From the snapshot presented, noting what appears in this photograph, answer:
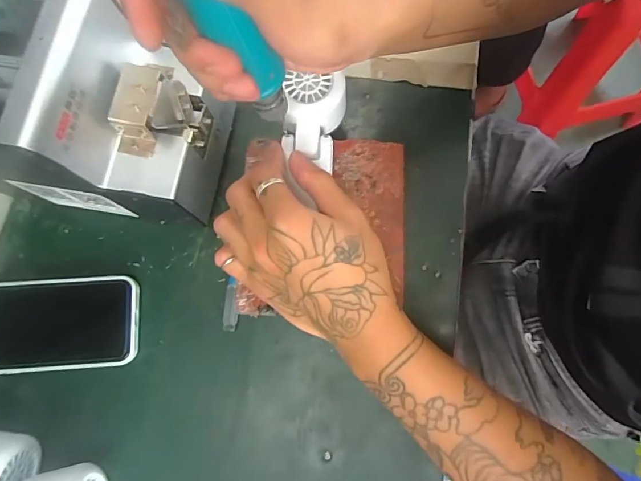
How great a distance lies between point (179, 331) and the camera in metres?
0.369

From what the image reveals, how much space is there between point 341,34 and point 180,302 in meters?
0.261

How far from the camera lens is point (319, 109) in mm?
324

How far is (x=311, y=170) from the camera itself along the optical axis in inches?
11.96

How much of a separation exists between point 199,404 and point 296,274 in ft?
0.573

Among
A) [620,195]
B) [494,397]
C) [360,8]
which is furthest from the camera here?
[620,195]

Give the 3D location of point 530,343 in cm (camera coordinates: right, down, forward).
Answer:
(23.3, 11.5, 45.0)

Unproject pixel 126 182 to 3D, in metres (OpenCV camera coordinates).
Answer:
(-0.139, -0.042, 0.311)

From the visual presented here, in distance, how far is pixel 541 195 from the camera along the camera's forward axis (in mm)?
464

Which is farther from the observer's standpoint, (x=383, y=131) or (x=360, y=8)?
(x=383, y=131)

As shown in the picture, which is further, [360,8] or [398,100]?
[398,100]

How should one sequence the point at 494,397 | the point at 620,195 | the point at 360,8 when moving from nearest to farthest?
the point at 360,8 → the point at 494,397 → the point at 620,195

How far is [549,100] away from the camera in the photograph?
0.994 m

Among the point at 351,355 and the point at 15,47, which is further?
the point at 15,47

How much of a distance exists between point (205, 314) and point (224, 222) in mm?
106

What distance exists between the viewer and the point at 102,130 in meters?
0.313

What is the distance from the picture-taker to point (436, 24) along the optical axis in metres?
0.268

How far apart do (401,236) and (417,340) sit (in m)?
0.092

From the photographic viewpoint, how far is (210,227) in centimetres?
38.3

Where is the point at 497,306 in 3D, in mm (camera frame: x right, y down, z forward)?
(208, 77, 479)

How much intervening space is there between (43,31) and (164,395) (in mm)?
278

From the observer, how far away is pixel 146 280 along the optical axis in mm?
379

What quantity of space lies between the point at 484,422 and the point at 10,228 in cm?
42.1
